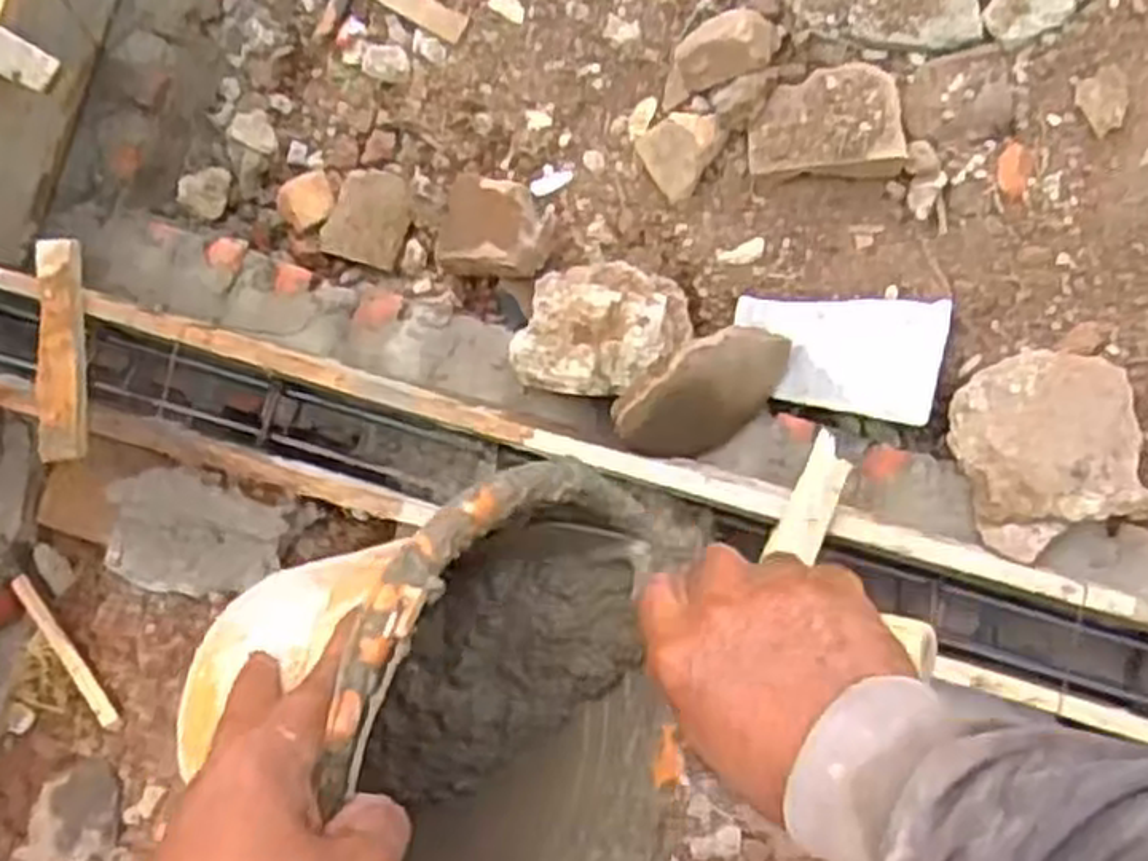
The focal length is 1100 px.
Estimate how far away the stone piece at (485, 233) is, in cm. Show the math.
Endpoints: (437, 230), (551, 230)
Real span ~ 11.8 cm
Span in the image = 551 - 437 = 114 px
Distance = focal length * real span / span in the image = 1100 * 11.8 / 114 = 113.9 cm
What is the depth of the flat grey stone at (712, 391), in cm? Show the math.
Endpoints: (627, 448), (785, 337)
Real span ~ 18.2 cm
Span in the image = sqrt((785 - 627)**2 + (448 - 337)**2) = 193 px
Distance = focal length * real span / span in the image = 1100 * 18.2 / 193 = 103.7 cm
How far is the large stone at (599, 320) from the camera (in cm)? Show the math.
Endpoints: (512, 338), (692, 337)
Real span ~ 17.1 cm
Span in the image = sqrt((692 - 512)**2 + (338 - 337)**2) = 180 px
Distance = focal length * real span / span in the image = 1100 * 17.1 / 180 = 104.5 cm
